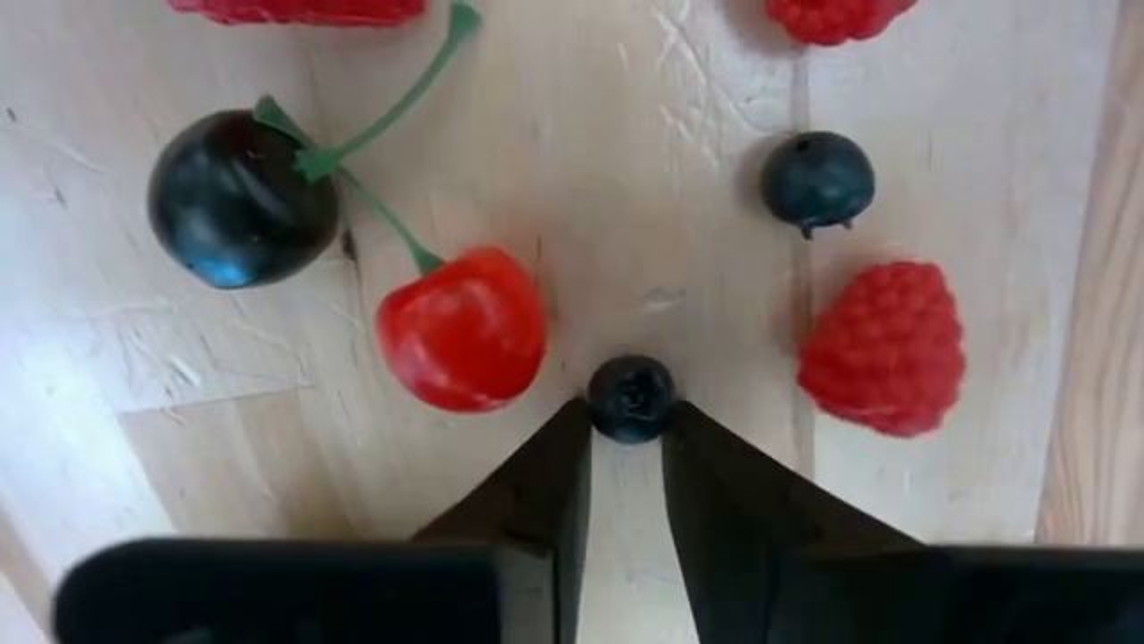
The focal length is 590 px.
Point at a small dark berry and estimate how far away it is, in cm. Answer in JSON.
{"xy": [633, 394], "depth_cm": 9.6}
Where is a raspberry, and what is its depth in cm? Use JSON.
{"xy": [887, 349], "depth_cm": 8.5}
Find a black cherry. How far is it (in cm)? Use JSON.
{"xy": [242, 199], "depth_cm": 7.4}
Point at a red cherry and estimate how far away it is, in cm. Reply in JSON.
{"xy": [462, 330], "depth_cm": 7.7}
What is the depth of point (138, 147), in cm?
8.9
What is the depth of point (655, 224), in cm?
9.0
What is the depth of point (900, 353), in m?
0.085
